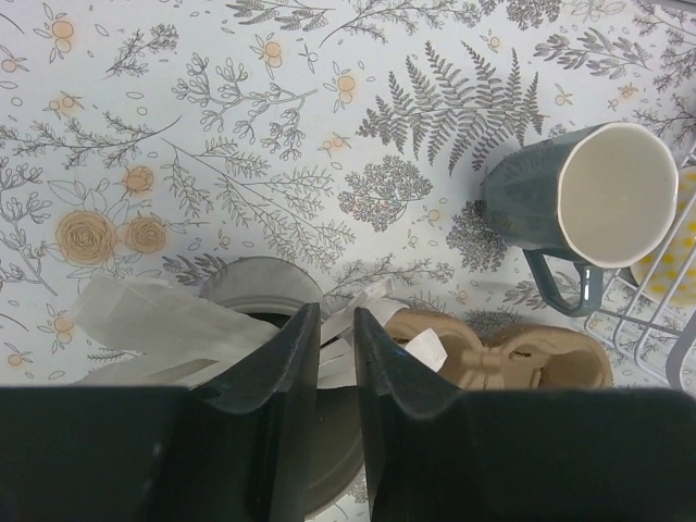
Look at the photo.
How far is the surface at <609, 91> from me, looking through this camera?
35.7 cm

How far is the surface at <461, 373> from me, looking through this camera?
30.8 cm

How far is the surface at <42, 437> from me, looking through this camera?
3.1 cm

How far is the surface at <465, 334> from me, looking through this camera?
29.9 cm

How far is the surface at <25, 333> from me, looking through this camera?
30.5 cm

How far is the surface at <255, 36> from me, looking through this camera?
30.4 cm

